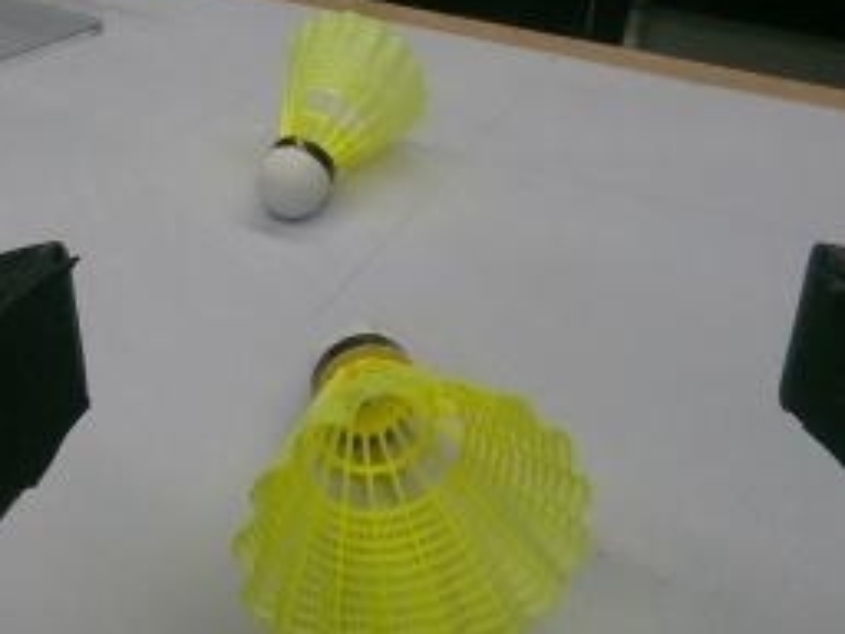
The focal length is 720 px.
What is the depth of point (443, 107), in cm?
36.5
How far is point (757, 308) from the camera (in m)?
0.24
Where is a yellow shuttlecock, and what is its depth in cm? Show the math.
Position in the image: (354, 77)
Opposite edges: (285, 107), (397, 135)
Size in pixels = sqrt((397 - 285)^2 + (135 - 107)^2) = 115 px
Actual size: about 4.7 cm
Distance = focal length * actual size / size in pixels = 720 * 4.7 / 115 = 29.4 cm
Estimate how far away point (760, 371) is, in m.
0.22
